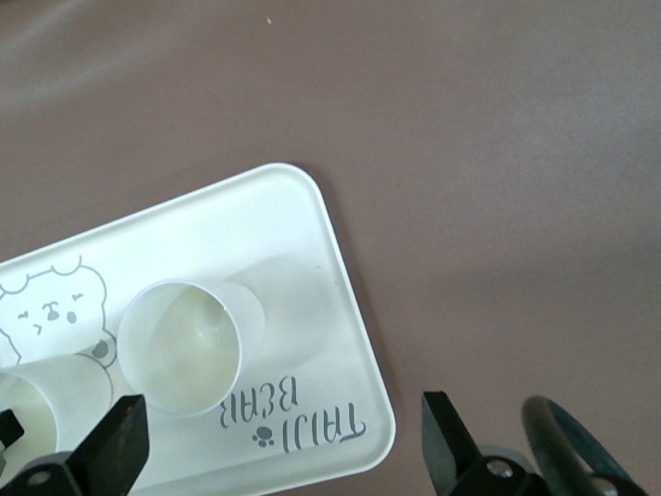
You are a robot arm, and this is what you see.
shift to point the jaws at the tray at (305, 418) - 1 centimetre to the right; 9 centimetres down
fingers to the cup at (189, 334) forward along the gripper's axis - 16 centimetres
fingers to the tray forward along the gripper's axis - 16 centimetres
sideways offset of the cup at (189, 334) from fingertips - 8 centimetres to the left
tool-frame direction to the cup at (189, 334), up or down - down
